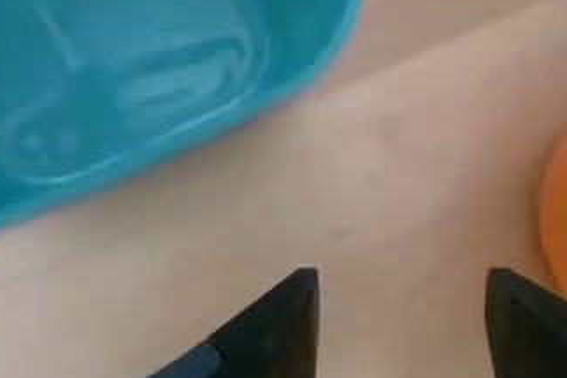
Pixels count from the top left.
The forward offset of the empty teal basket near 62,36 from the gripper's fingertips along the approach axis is 0.060 metres.
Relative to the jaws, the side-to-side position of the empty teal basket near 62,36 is 0.087 metres to the left.
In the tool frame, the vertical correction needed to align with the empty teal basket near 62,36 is 0.043 metres up.
